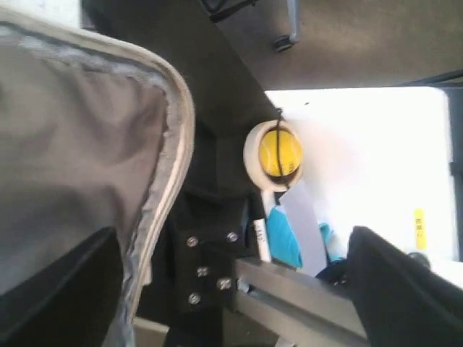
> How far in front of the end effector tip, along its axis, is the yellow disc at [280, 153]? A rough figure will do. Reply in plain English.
The fingertips would draw even with the yellow disc at [280, 153] after a forward move of 33 cm.
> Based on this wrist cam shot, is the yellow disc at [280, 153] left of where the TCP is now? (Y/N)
N
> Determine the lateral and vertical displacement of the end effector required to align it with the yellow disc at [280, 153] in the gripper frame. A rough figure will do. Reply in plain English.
In the gripper frame, pointing the fingers straight at the yellow disc at [280, 153] calls for a shift of 6 cm right and 8 cm down.
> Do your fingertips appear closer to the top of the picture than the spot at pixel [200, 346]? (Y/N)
Y.
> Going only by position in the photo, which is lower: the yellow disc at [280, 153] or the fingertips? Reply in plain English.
In the photo, the fingertips appear lower than the yellow disc at [280, 153].
